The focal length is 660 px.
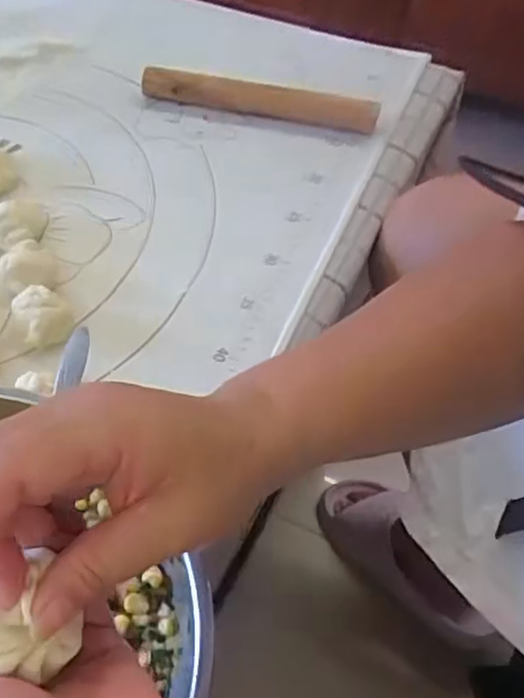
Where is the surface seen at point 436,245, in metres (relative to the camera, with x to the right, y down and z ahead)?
(0.130, -0.074, 0.564)

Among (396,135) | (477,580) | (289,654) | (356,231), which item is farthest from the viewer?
(289,654)

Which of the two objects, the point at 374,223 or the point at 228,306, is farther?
the point at 374,223

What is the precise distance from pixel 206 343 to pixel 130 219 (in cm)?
14.4

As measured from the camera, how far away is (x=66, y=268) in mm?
501

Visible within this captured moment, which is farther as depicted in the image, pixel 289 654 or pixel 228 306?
pixel 289 654

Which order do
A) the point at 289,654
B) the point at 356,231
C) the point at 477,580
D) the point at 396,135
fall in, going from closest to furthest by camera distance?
the point at 477,580
the point at 356,231
the point at 396,135
the point at 289,654

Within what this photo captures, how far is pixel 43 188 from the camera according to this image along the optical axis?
0.557m

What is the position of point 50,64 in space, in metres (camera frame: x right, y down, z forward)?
(-0.214, -0.271, 0.664)

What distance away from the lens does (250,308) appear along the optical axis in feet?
1.630

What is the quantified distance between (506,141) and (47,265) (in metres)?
0.998

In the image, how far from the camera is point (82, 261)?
0.515 metres

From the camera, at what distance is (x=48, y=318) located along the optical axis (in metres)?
0.449

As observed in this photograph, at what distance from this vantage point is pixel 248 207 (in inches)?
22.23

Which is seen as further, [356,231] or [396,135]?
[396,135]

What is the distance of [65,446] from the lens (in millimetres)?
188

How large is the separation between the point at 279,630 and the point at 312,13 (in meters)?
1.068

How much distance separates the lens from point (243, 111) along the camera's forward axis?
636mm

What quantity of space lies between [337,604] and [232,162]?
1.775 ft

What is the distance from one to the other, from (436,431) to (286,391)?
0.296ft

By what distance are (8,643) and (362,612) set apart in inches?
27.44

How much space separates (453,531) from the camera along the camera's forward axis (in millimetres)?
512

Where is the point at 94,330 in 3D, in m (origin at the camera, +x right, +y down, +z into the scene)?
(-0.124, -0.010, 0.467)
